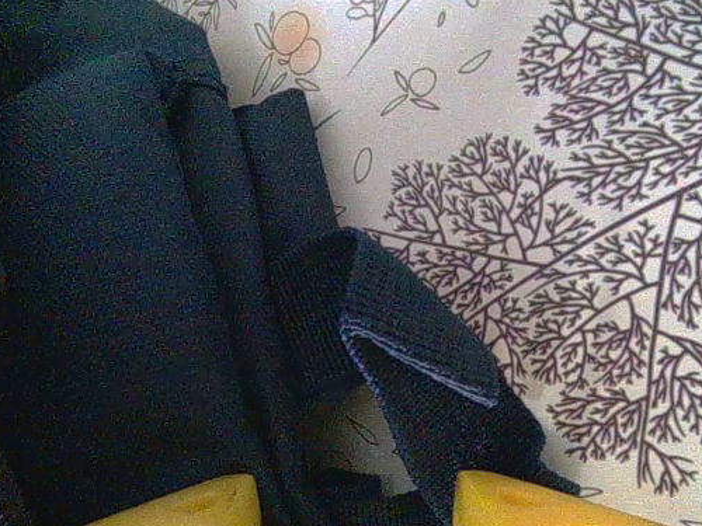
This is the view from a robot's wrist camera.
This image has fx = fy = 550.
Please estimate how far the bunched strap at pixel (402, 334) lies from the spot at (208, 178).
5.2 cm
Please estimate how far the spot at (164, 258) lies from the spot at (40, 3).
6.8 cm
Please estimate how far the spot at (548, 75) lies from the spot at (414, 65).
2.7 cm
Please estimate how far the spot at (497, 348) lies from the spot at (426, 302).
1.7 cm
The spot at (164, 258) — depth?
9.6 cm
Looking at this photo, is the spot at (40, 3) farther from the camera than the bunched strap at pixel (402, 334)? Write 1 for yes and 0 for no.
1
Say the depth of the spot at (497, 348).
10.1 cm
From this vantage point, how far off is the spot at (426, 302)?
9.6 cm
